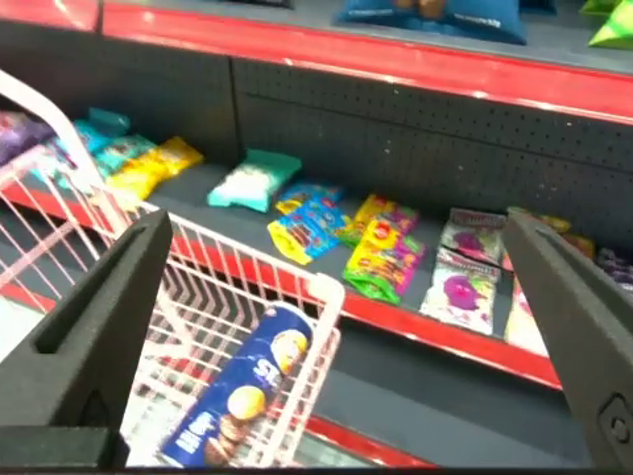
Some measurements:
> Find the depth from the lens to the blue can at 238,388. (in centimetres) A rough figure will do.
Approximately 44 centimetres.
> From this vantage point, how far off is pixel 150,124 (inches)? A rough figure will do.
Approximately 43 inches.
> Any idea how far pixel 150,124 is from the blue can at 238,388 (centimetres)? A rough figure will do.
Approximately 85 centimetres.
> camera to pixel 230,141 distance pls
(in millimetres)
Approximately 1009 millimetres.
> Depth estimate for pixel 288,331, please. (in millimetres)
Approximately 478 millimetres.
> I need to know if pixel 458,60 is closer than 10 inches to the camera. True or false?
False.
